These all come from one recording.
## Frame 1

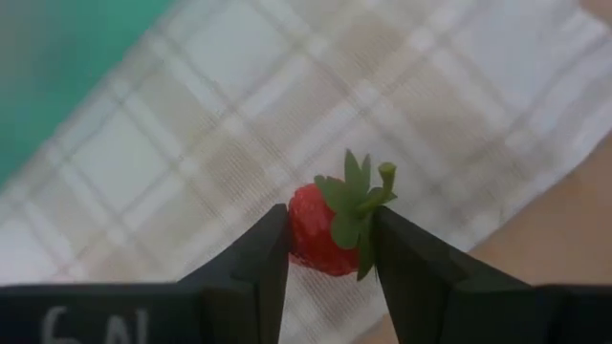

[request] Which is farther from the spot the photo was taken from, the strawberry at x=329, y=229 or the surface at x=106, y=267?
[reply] The surface at x=106, y=267
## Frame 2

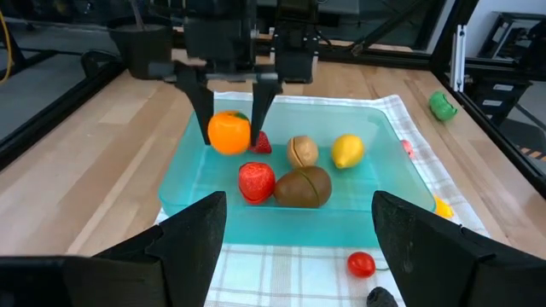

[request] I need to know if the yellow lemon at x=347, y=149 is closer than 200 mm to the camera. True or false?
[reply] False
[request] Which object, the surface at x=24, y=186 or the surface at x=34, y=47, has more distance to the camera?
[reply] The surface at x=34, y=47
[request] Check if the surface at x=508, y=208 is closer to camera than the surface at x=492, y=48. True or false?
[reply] True
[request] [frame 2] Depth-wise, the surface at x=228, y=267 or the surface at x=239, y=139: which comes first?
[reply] The surface at x=228, y=267
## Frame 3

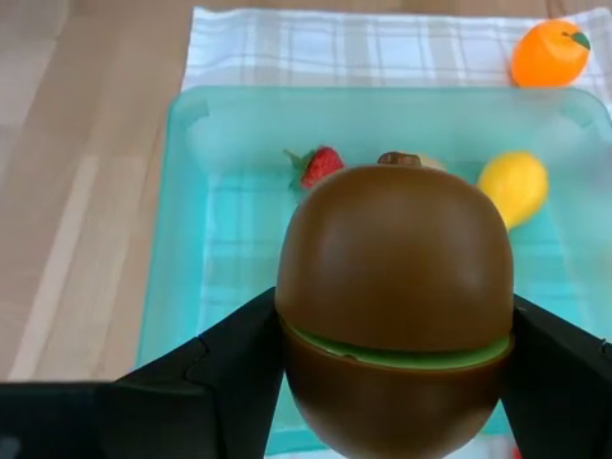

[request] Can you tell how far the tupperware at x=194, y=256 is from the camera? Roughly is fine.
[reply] Approx. 250 mm
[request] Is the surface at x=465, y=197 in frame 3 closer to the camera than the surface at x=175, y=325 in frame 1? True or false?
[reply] False
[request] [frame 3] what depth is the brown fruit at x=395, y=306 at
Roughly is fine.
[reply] Approx. 69 mm
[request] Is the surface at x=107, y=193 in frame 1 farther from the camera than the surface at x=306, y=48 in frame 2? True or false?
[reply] False
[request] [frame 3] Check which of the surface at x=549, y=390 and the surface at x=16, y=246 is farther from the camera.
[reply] The surface at x=16, y=246
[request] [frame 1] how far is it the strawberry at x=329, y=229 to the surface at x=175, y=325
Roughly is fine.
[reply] Approx. 65 mm
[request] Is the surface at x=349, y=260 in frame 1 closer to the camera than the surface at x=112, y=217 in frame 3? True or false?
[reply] True
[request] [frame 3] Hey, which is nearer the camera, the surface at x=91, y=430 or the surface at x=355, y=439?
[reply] The surface at x=91, y=430
